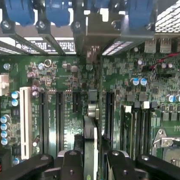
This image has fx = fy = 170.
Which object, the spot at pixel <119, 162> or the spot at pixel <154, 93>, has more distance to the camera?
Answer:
the spot at pixel <154, 93>
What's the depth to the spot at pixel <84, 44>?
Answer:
5.1 inches
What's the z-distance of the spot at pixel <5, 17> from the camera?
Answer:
3.6 inches
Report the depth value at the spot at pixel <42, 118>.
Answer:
8.2 inches
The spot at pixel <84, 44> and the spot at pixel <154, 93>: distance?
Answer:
5.0 inches
